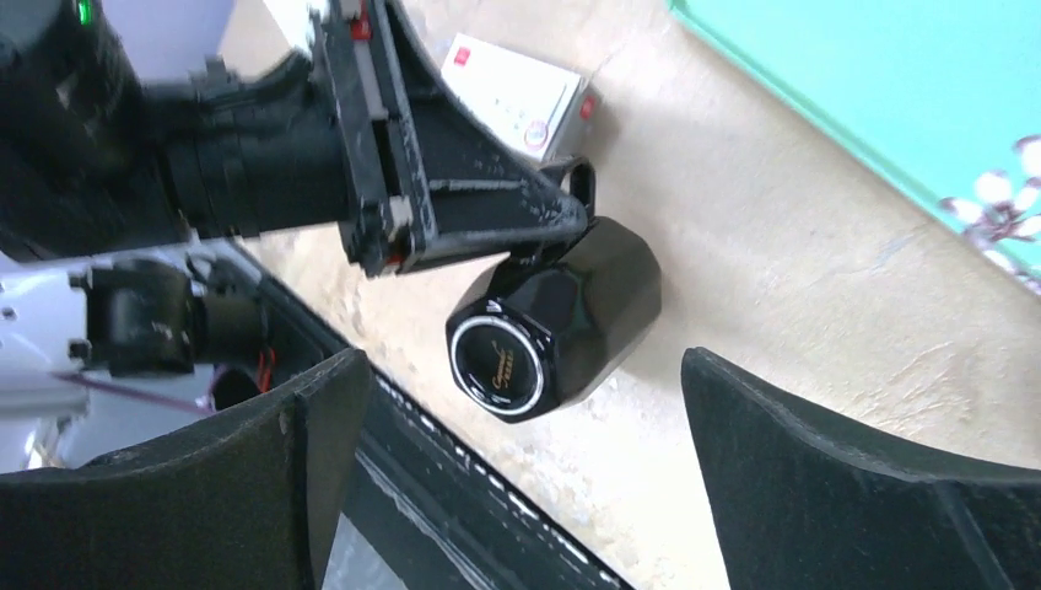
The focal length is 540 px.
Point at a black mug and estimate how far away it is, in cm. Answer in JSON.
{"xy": [557, 310], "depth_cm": 22.1}
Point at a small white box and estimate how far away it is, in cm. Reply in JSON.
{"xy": [526, 97], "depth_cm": 33.2}
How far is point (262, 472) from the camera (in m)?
0.090
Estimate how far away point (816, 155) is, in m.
0.280
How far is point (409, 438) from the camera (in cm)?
40.3
